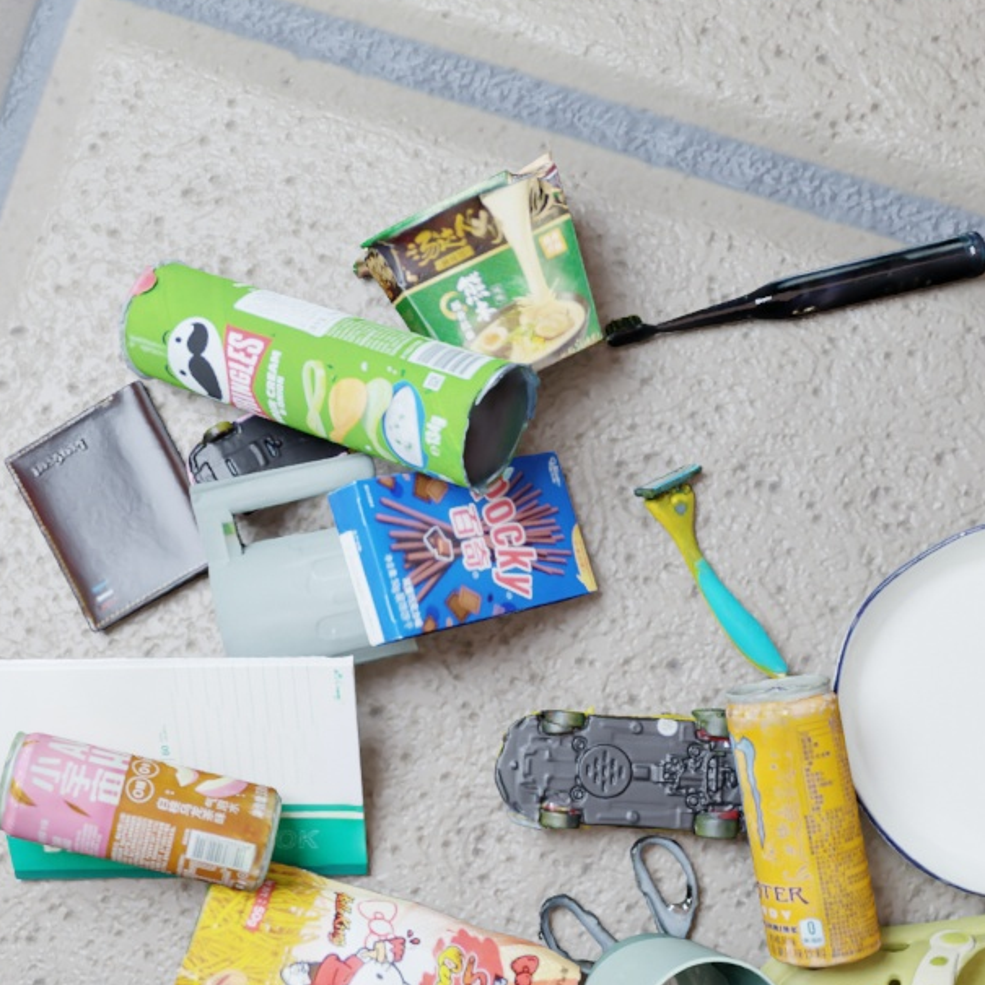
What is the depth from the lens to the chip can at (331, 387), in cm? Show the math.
Edge pixels: (124, 313), (525, 432)
Physical span across the line of sight: about 22.5 cm
Span in the image = sqrt((525 - 124)^2 + (432 - 313)^2) = 418 px
Focal length: about 1490 px
Distance from the camera = focal length * physical span / span in the image = 1490 * 22.5 / 418 = 80.2 cm
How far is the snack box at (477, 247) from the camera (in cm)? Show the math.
Edge pixels: (356, 275), (559, 175)
Physical span across the line of sight: about 12.6 cm
Span in the image = sqrt((559 - 356)^2 + (275 - 175)^2) = 226 px
Distance from the camera = focal length * physical span / span in the image = 1490 * 12.6 / 226 = 83.1 cm
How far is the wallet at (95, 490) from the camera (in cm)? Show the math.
Edge pixels: (71, 420), (164, 595)
Physical span across the line of sight: about 11.8 cm
Span in the image = sqrt((164 - 71)^2 + (595 - 420)^2) = 198 px
Distance from the camera = focal length * physical span / span in the image = 1490 * 11.8 / 198 = 88.8 cm
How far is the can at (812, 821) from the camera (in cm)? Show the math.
Edge pixels: (776, 679), (829, 966)
Physical span across the line of sight: about 15.5 cm
Span in the image = sqrt((829 - 776)^2 + (966 - 679)^2) = 292 px
Distance from the camera = focal length * physical span / span in the image = 1490 * 15.5 / 292 = 79.1 cm
